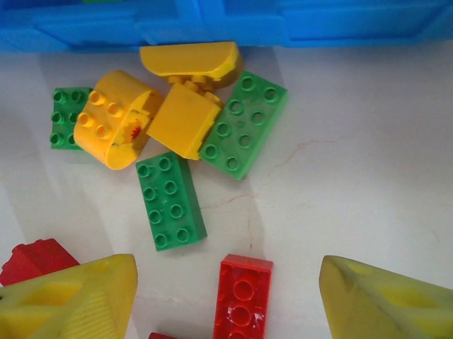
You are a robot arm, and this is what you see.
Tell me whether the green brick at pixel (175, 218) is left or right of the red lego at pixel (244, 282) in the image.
left
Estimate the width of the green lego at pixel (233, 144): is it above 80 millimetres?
no
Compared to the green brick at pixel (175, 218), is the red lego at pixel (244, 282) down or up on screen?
down
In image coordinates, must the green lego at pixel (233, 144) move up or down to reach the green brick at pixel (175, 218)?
down
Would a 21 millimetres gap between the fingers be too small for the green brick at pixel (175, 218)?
yes
